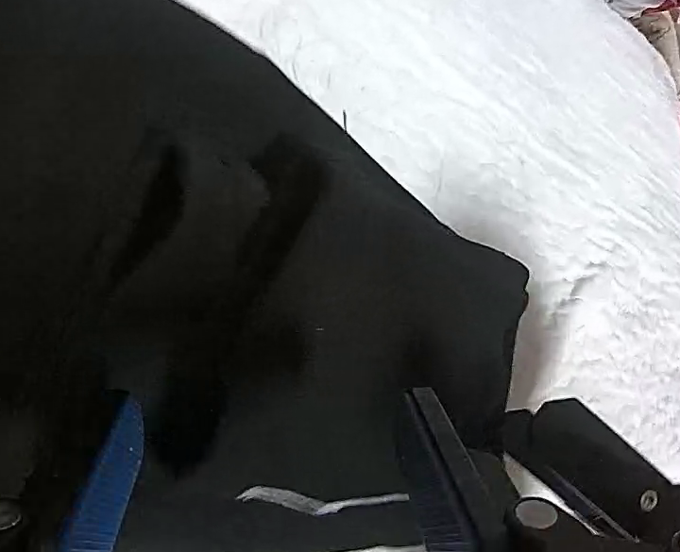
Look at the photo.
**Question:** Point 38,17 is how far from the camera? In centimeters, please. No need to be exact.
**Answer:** About 12cm from the camera.

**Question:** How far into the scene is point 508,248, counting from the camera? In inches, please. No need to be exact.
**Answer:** Around 11in.

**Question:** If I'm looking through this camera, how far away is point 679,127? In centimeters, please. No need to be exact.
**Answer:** It's about 54cm away.

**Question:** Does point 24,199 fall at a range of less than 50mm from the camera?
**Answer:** nope

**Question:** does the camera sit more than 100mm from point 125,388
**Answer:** yep

